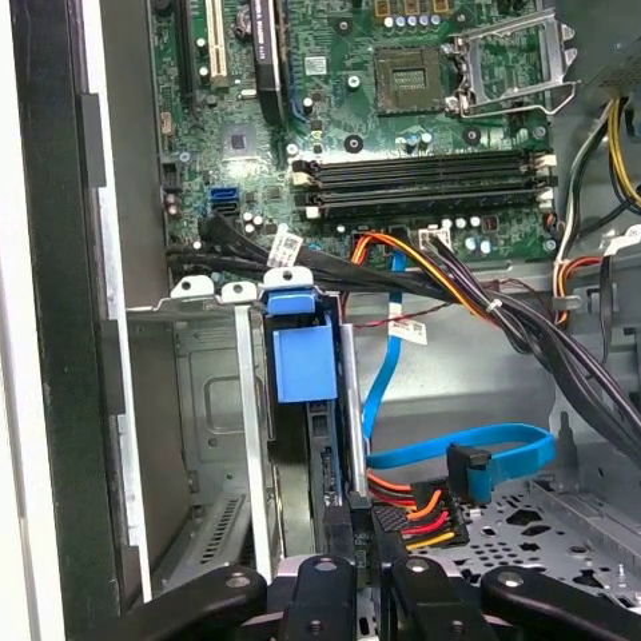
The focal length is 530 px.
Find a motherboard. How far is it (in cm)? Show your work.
Position in the image: (326, 119)
Opposite edges: (159, 131), (548, 131)
Apparent size = 548 - 159 = 389 px
True size: about 24.5 cm
Distance from the camera = focal length * true size / apparent size = 530 * 24.5 / 389 = 33.4 cm
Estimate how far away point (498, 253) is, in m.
0.338
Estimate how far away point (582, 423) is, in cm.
29.5
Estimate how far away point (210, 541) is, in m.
0.260
